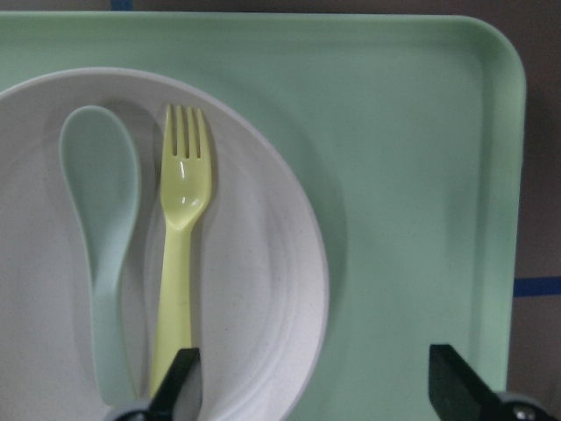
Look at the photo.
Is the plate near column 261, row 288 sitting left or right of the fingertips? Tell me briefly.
Left, no doubt.
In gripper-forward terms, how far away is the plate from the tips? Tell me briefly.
Around 4.9 centimeters to go.
